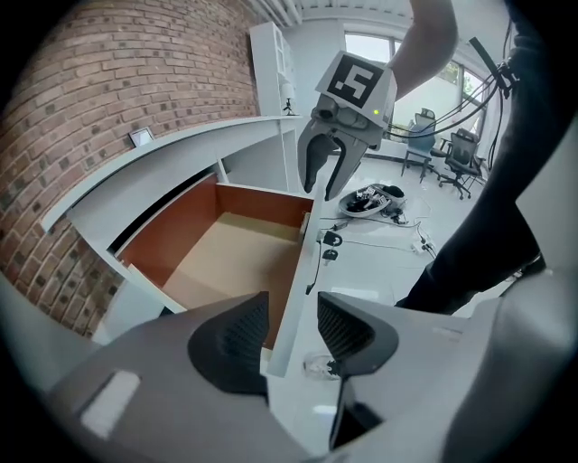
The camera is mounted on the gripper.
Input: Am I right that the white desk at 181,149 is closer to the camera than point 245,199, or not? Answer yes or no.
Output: yes
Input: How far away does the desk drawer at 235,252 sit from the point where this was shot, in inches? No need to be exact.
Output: 11 in
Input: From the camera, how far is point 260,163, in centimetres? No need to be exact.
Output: 77 cm
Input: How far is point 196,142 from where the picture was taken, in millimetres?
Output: 228 mm
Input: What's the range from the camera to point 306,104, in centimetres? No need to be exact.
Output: 185 cm
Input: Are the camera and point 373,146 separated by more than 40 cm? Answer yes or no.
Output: no
